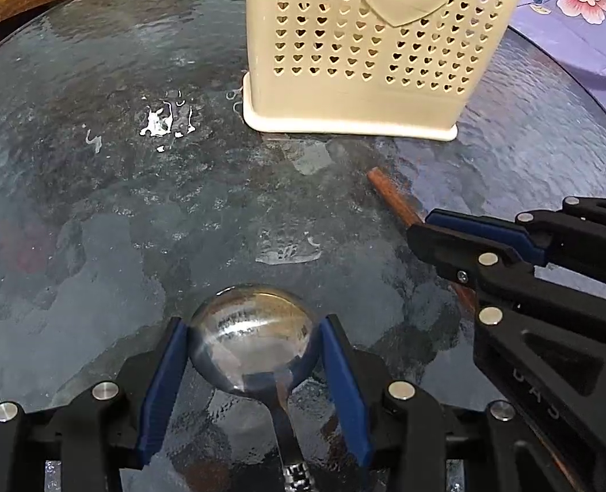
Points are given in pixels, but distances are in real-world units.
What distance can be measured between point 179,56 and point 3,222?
0.174 meters

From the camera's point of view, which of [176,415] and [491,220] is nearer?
[176,415]

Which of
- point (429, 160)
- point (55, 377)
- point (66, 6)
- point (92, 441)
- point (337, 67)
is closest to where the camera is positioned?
point (92, 441)

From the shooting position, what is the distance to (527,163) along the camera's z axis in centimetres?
21.2

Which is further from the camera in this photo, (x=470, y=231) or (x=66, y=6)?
(x=66, y=6)

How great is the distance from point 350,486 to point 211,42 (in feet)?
0.976

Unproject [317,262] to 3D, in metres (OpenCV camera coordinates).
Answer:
(0.006, 0.007, 0.150)

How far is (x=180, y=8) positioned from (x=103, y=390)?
35.2 cm

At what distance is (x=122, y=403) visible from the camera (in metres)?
0.070

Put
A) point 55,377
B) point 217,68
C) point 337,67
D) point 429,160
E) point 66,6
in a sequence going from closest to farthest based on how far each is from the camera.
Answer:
point 55,377 < point 337,67 < point 429,160 < point 217,68 < point 66,6

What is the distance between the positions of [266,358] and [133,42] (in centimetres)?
27.5

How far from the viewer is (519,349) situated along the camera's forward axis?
0.075m

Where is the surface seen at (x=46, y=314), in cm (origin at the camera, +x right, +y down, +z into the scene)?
(-10.8, 3.1, 11.9)

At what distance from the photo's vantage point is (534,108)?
260 millimetres

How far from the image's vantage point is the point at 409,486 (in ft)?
0.173

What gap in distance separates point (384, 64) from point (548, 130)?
20.2 cm

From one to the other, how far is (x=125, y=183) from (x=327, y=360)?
0.129 metres

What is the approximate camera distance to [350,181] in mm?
176

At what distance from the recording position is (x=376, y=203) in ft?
0.561

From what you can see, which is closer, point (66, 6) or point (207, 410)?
point (207, 410)

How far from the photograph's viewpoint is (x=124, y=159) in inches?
6.57

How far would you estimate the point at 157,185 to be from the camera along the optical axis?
0.528 feet

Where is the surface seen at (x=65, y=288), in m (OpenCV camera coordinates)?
(-0.102, 0.020, 0.127)
